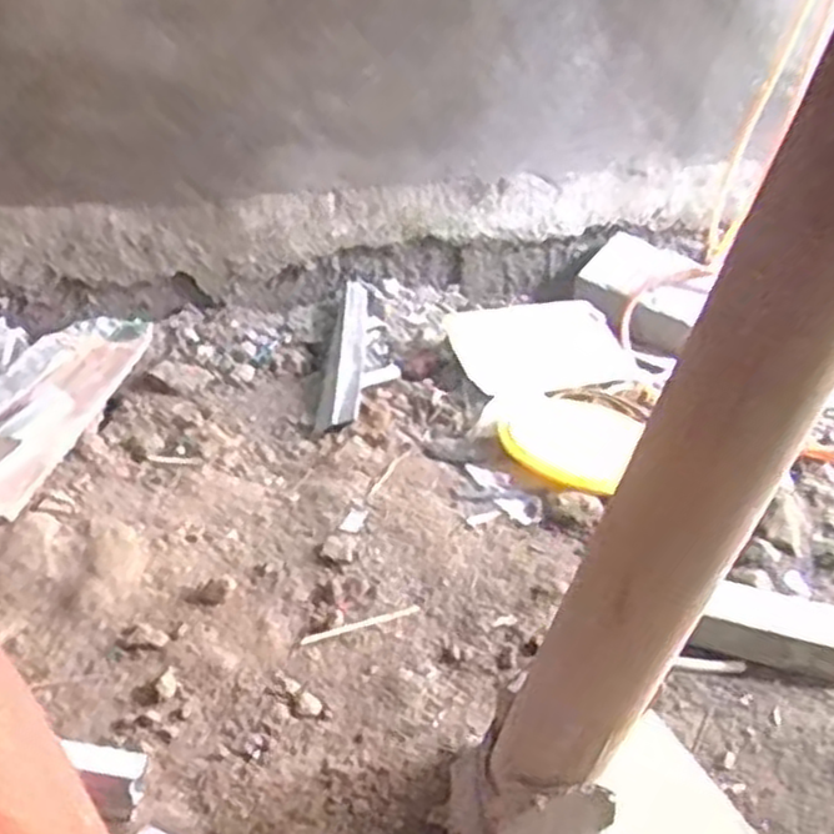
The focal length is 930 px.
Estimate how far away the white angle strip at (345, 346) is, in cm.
114.0
